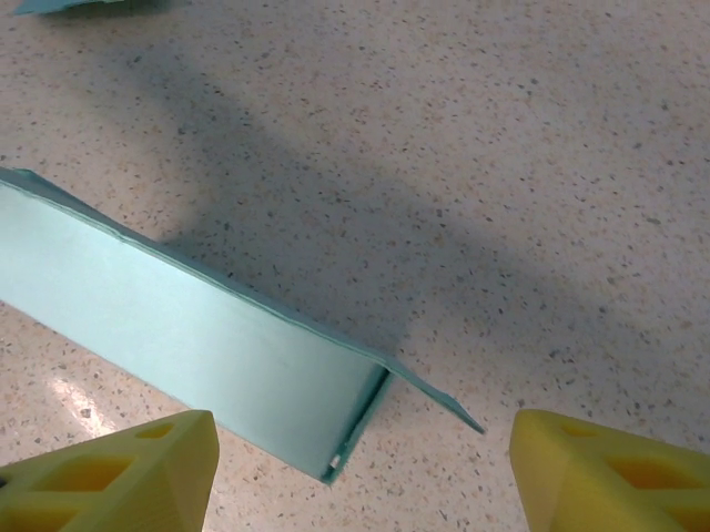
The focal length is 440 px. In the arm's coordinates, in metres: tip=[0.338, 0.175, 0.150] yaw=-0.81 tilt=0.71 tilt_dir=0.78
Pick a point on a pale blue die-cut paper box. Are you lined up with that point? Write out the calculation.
Pale blue die-cut paper box: pixel (290, 385)
Where the gripper would land if it went straight down: (365, 416)
Error right in the picture ≈ -0.024 m
Error up in the picture ≈ 0.010 m
Picture right, in the arm's axes = (cos(yaw), sin(yaw)) = (cos(-0.81), sin(-0.81)) = (0.689, -0.724)
Picture up, in the arm's axes = (-sin(yaw), cos(yaw)) = (0.724, 0.689)
Move = error right · picture right + error up · picture up = -0.024 · (0.689, -0.724) + 0.010 · (0.724, 0.689) = (-0.009, 0.024) m
Target = tip + move = (0.338, 0.175) + (-0.009, 0.024) = (0.329, 0.199) m
Distance to move = √((-0.009)² + 0.024²) = 0.026 m
Lined up (within 0.02 m)? 0.026 ≥ 0.02, so no
